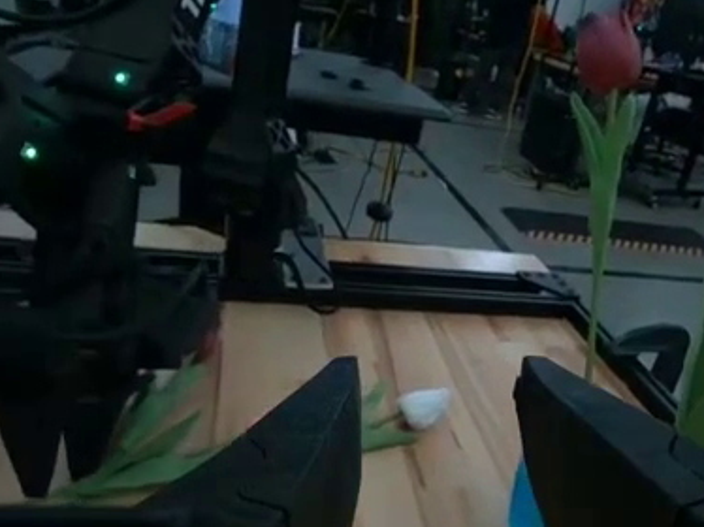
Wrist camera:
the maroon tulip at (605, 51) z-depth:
347 mm.
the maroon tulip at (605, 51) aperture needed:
36 mm.
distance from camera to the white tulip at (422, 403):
471 mm.
